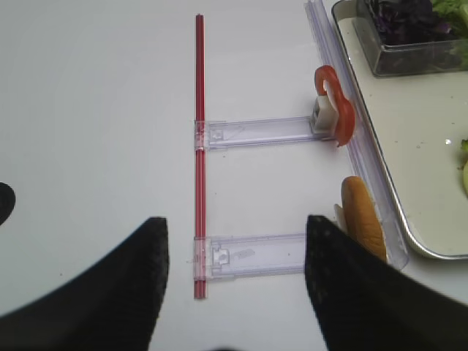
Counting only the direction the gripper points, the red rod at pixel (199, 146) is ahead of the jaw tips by 11 in.
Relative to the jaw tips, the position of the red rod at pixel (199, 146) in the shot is higher.
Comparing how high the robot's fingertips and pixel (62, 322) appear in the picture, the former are higher.
